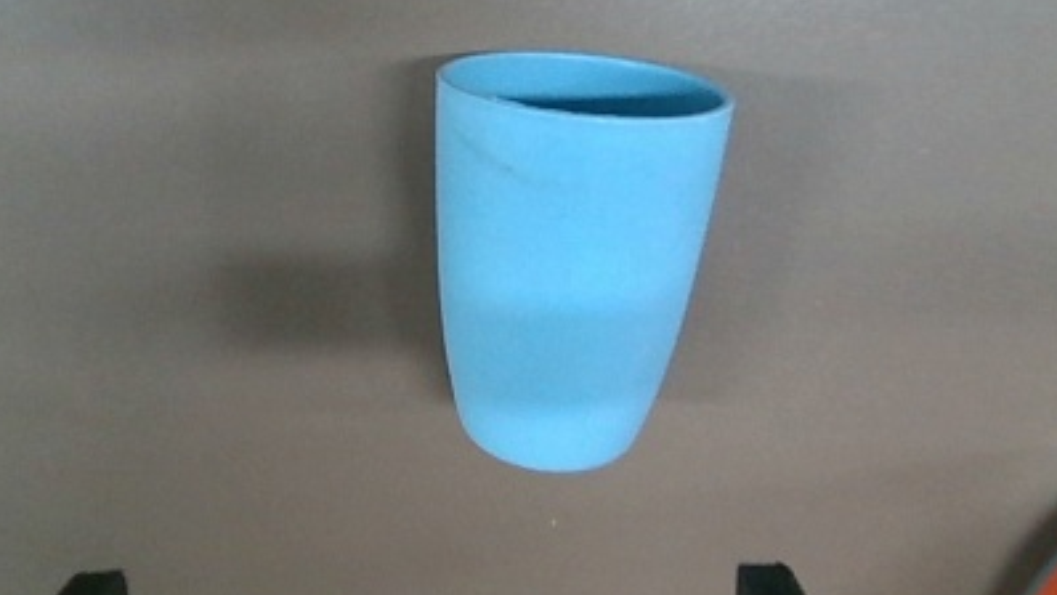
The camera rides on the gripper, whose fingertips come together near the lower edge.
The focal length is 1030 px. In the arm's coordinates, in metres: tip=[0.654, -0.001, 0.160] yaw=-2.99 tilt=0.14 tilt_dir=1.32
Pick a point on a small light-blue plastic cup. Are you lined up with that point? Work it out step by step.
Small light-blue plastic cup: pixel (577, 158)
Going straight down, the gripper lands at: (479, 337)
Gap right in the picture ~ 0.025 m
Gap up in the picture ~ 0.051 m
Picture right, in the arm's axes = (cos(yaw), sin(yaw)) = (cos(-2.99), sin(-2.99)) = (-0.989, -0.151)
Picture up, in the arm's axes = (-sin(yaw), cos(yaw)) = (0.151, -0.989)
Move = gap right * picture right + gap up * picture up = 0.025 * (-0.989, -0.151) + 0.051 * (0.151, -0.989) = (-0.017, -0.054) m
New position = tip + move = (0.654, -0.001) + (-0.017, -0.054) = (0.637, -0.055) m
Distance to move = sqrt((-0.017)**2 + (-0.054)**2) = 0.057 m
Lined up (within 0.02 m)? 0.057 >= 0.02, so no
